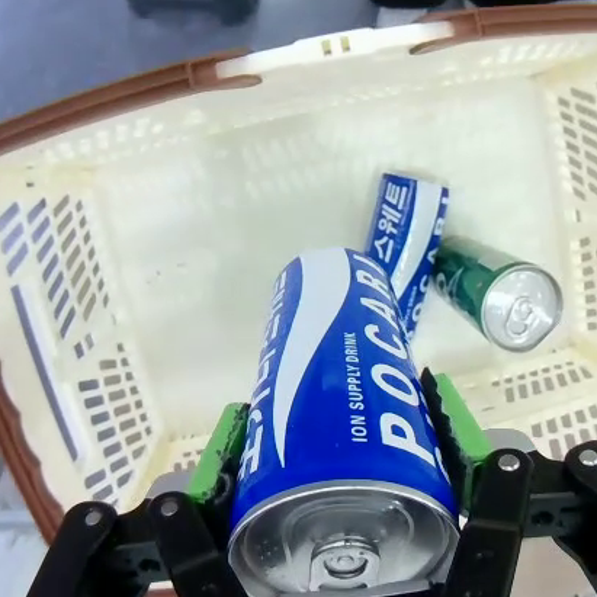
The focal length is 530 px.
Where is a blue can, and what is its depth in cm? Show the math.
Location: (410, 215)
Edge pixels: (367, 247), (433, 262)
Span in pixels = √((433 - 367)² + (262 - 247)²) = 68 px
Physical span ≈ 4.9 cm
Distance = focal length · physical span / span in pixels = 530 · 4.9 / 68 = 38.2 cm
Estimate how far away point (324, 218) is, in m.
0.40
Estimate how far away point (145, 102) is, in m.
0.20
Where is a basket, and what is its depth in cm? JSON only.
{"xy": [116, 230], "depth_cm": 39.4}
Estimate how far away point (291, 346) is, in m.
0.15
